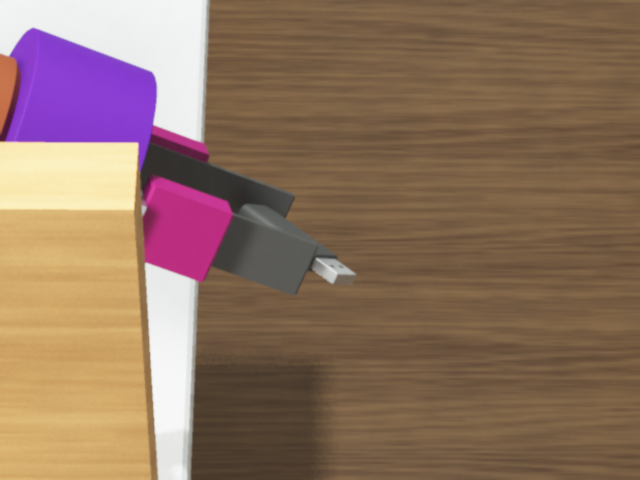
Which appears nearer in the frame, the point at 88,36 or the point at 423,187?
the point at 88,36

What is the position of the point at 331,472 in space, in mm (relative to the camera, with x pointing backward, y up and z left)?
(-2079, -179, -9)

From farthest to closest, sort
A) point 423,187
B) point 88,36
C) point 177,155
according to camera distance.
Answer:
1. point 423,187
2. point 88,36
3. point 177,155

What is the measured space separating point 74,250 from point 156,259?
1.261 feet

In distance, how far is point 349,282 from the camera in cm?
100.2

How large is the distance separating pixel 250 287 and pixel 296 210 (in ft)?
0.313

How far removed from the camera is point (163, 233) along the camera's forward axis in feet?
3.152

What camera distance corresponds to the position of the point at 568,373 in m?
2.149

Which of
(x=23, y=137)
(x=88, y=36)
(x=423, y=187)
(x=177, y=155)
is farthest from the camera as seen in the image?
(x=423, y=187)

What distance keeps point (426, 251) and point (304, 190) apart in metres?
0.124

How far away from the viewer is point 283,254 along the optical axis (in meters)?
0.984

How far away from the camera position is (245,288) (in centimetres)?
221.0

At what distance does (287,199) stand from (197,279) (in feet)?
0.252

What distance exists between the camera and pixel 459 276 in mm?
2221

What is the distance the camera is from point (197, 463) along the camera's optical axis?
2.084 meters

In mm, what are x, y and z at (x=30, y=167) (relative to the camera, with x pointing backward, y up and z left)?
(-579, 16, 62)

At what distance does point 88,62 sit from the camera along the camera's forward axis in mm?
963

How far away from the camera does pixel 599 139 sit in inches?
91.82

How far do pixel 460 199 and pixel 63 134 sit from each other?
1355mm

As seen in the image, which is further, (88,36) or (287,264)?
(88,36)

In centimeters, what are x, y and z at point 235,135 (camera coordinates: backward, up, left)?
(-233.3, 9.0, 7.3)

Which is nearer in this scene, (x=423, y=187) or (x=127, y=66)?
(x=127, y=66)

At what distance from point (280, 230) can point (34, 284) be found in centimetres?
39.8
